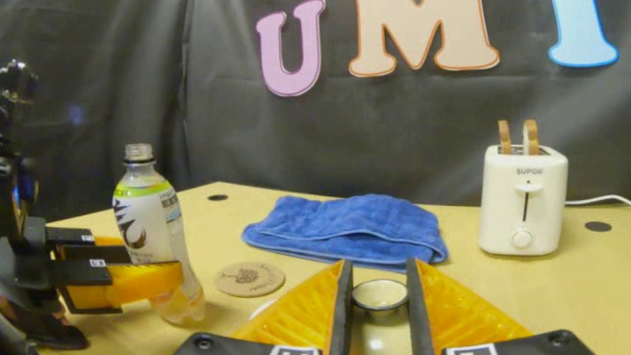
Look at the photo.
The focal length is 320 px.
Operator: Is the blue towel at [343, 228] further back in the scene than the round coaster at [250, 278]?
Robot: Yes
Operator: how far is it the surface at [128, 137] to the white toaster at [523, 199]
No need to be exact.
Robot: 123cm
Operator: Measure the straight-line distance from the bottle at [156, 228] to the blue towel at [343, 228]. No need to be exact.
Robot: 29cm
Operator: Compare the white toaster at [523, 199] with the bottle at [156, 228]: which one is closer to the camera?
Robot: The bottle
